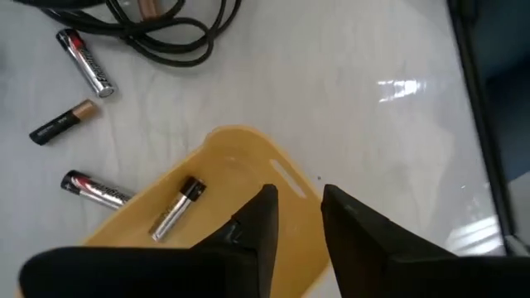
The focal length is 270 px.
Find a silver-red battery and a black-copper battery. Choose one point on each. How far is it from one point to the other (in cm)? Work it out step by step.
Silver-red battery: at (84, 62), depth ~ 18.8 cm
Black-copper battery: at (62, 122), depth ~ 18.1 cm
Gap across the image ~ 4.5 cm
Depth gap = 18.8 - 18.1 = 0.7 cm
Total distance = sqrt(gap across the image**2 + depth gap**2) = sqrt(4.5**2 + 0.7**2) = 4.6 cm
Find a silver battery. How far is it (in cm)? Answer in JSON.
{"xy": [95, 189], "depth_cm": 18.4}
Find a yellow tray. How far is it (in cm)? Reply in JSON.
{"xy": [240, 165], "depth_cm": 20.4}
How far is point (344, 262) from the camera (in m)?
0.08
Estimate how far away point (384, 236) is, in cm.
6.4
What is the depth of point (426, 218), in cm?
24.9
